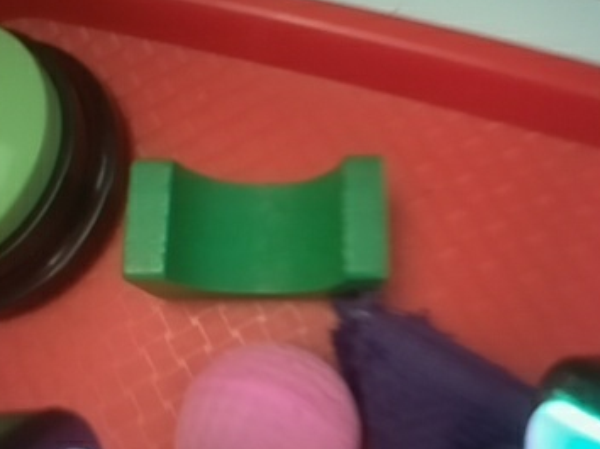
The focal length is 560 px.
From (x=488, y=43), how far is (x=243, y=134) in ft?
0.244

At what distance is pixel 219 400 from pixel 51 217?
67mm

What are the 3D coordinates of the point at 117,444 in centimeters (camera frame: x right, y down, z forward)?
(-4.9, 5.9, 14.8)

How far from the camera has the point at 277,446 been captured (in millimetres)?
114

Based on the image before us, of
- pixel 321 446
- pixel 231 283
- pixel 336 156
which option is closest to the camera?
pixel 321 446

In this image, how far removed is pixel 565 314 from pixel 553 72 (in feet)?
0.217

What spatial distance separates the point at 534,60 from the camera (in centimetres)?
15.0

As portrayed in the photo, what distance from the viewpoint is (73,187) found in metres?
0.151

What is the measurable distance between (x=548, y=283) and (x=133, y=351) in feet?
0.378

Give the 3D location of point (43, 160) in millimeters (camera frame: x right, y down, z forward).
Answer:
(-64, -16, 142)

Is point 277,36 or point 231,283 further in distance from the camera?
point 277,36

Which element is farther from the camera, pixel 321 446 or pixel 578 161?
pixel 578 161

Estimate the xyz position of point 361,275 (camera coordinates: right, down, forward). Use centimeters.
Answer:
(1.4, 1.1, 12.4)

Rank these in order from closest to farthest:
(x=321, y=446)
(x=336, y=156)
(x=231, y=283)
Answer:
(x=321, y=446) < (x=231, y=283) < (x=336, y=156)

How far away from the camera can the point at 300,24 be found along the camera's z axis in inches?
6.28

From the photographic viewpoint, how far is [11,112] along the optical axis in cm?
14.3

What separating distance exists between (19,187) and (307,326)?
8.0 cm

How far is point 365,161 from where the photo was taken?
13.0cm

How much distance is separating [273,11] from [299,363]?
9.9 cm

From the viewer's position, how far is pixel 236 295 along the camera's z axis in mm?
145

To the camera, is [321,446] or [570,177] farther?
[570,177]

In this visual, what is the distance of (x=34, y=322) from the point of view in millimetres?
159

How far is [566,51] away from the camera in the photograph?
17.1cm
